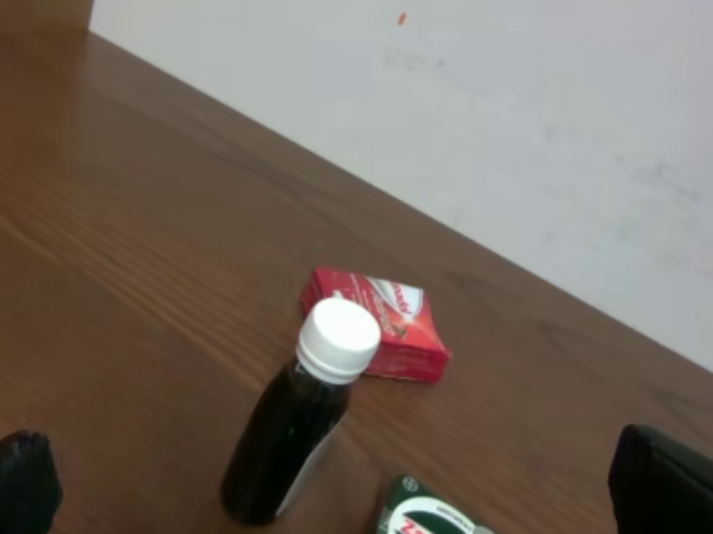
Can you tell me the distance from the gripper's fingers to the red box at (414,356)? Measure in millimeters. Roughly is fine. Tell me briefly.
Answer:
My estimate: 288 millimetres.
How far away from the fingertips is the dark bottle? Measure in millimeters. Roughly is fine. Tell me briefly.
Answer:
Something like 137 millimetres.
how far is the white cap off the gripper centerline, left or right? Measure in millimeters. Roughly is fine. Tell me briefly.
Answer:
7 millimetres right, approximately.
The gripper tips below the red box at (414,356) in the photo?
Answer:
Yes.
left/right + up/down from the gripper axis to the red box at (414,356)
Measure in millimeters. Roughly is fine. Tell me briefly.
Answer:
The gripper should go 60 millimetres right and 153 millimetres down.
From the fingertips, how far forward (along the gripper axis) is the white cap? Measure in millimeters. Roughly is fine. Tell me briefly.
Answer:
Estimated 110 millimetres.
